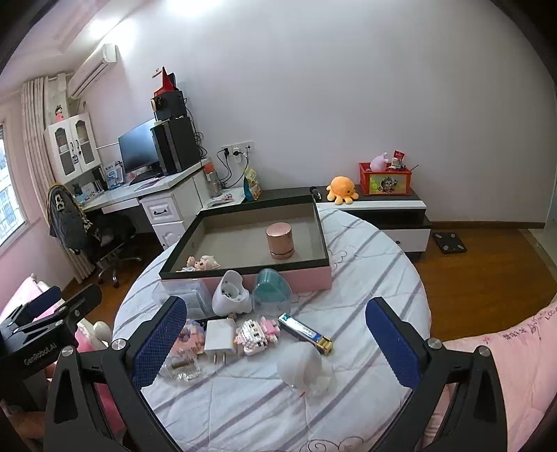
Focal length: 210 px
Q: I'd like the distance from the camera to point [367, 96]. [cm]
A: Depth: 107.5 centimetres.
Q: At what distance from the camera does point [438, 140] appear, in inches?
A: Somewhere near 42.8 inches.
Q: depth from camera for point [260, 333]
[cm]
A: Roughly 24.5 centimetres from the viewpoint.
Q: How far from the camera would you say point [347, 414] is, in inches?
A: That's 6.1 inches.
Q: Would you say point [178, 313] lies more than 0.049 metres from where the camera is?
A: Yes
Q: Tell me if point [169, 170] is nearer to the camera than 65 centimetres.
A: No
